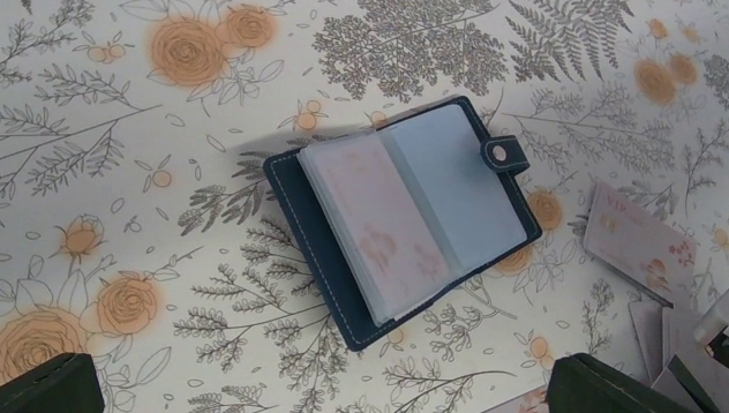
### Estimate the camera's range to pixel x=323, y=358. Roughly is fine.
255 millimeters

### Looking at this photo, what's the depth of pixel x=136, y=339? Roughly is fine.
223 millimeters

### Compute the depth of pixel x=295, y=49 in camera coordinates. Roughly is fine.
301 millimeters

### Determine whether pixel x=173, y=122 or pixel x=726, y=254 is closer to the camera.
pixel x=173, y=122

